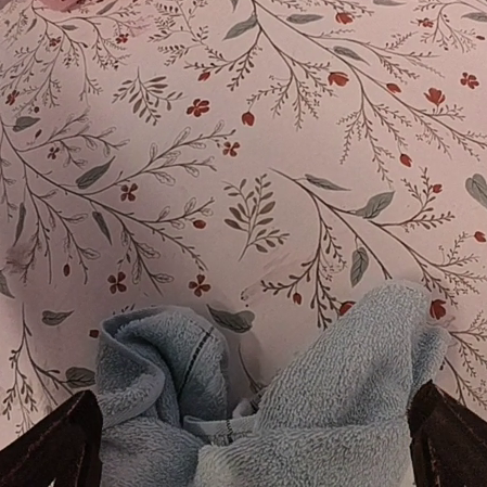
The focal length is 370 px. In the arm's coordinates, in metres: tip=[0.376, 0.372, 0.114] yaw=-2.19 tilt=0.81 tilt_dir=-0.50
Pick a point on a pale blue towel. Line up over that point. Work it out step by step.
Pale blue towel: at (330, 426)
Going straight down, the gripper lands at: (269, 397)
Gap right in the image ≈ 0.023 m
Gap up in the image ≈ -0.014 m
Image right, in the arm's axes = (cos(yaw), sin(yaw)) = (cos(-2.19), sin(-2.19)) = (-0.580, -0.814)
Image up, in the arm's axes = (-sin(yaw), cos(yaw)) = (0.814, -0.580)
Move = gap right × image right + gap up × image up = 0.023 × (-0.580, -0.814) + (-0.014) × (0.814, -0.580) = (-0.025, -0.011) m
Target = tip + move = (0.376, 0.372) + (-0.025, -0.011) = (0.351, 0.361) m
Length of the move = √((-0.025)² + (-0.011)²) = 0.027 m
Lined up already (within 0.02 m)? 0.027 ≥ 0.02, so no
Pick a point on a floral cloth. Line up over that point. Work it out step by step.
Floral cloth: at (243, 144)
Going straight down, the gripper lands at: (269, 397)
Gap right in the image ≈ -0.018 m
Gap up in the image ≈ 0.152 m
Image right, in the arm's axes = (cos(yaw), sin(yaw)) = (cos(-2.19), sin(-2.19)) = (-0.580, -0.814)
Image up, in the arm's axes = (-sin(yaw), cos(yaw)) = (0.814, -0.580)
Move = gap right × image right + gap up × image up = -0.018 × (-0.580, -0.814) + 0.152 × (0.814, -0.580) = (0.134, -0.074) m
Target = tip + move = (0.376, 0.372) + (0.134, -0.074) = (0.510, 0.298) m
Length of the move = √(0.134² + (-0.074)²) = 0.153 m
Lined up already (within 0.02 m)? 0.153 ≥ 0.02, so no
